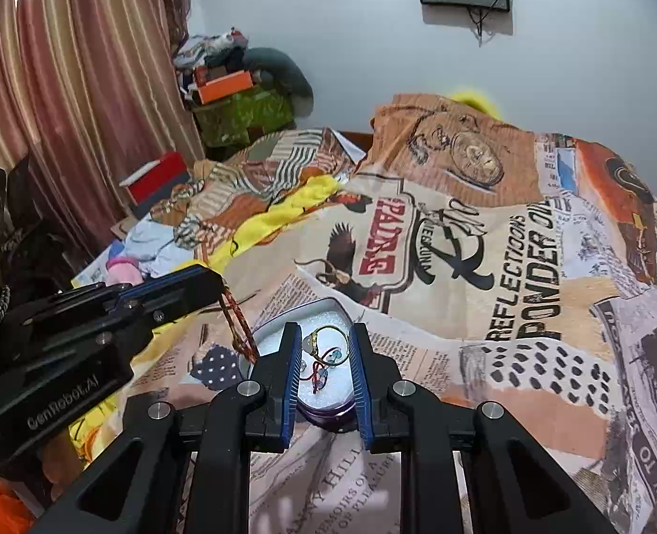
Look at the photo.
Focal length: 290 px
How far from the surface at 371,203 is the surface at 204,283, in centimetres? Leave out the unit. 27.5
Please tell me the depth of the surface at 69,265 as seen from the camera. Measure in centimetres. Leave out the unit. 119.1
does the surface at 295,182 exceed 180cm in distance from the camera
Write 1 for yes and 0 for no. 0
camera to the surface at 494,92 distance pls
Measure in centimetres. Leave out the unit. 99.6
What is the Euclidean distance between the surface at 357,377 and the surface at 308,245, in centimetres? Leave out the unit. 23.8
